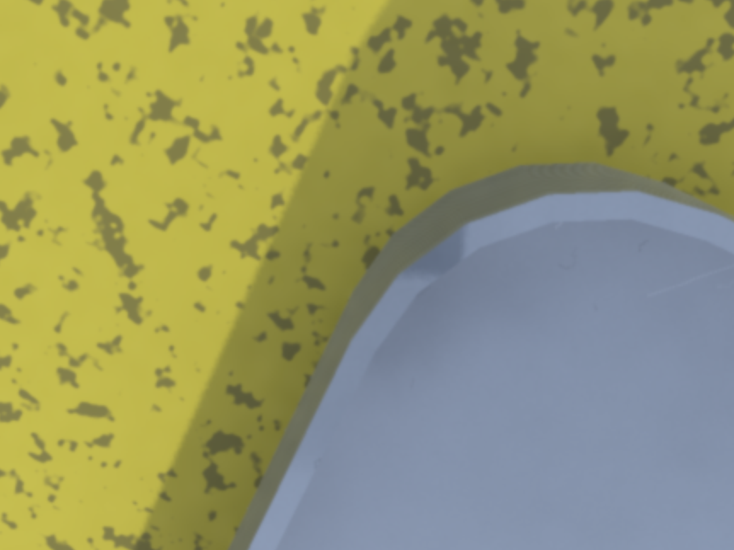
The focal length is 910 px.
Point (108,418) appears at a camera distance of 6.9 inches.
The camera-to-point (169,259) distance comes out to 6.5 inches.
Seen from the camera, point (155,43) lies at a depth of 6.1 inches.
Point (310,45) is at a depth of 6.1 inches.
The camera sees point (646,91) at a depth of 6.2 inches.
